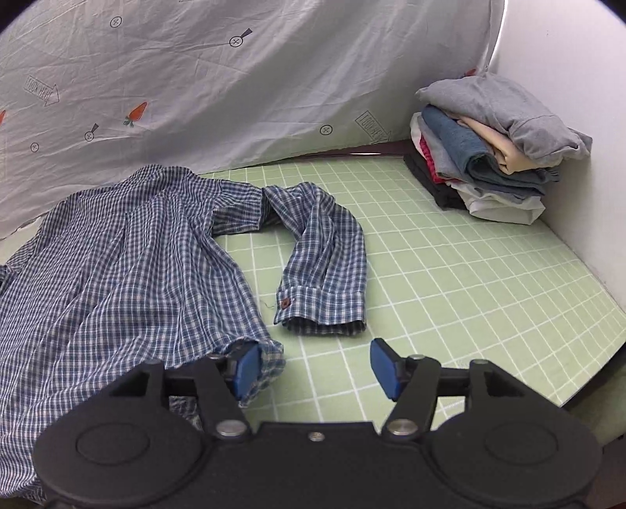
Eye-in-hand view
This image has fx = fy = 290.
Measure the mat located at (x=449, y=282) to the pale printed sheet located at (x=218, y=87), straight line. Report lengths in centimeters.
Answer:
About 58.0 centimeters, straight-line.
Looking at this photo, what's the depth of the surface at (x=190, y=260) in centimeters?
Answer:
It's 33.9 centimeters away.
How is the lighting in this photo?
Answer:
The lighting is soft and even, and the scene is bright enough to see clearly.
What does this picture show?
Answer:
A checked shirt lies spread on a green grid-patterned surface in front of a black two-fingered gripper, with a pile of folded clothes by the wall.
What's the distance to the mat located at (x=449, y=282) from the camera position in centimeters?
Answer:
Estimated at 37.2 centimeters.
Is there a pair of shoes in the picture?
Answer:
No, there are no shoes in view.
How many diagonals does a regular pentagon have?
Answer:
A regular pentagon has five diagonals.
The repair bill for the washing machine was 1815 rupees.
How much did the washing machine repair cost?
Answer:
1815 rupees
